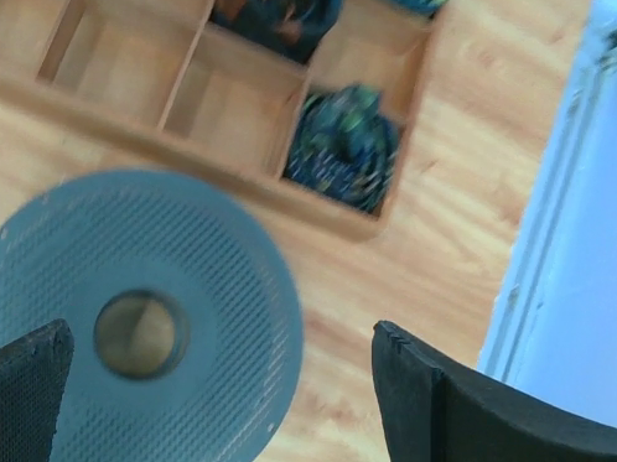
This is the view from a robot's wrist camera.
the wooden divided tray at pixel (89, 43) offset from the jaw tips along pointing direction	0.292 metres
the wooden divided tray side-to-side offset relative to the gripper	0.108 metres left
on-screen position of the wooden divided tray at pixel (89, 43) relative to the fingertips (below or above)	above
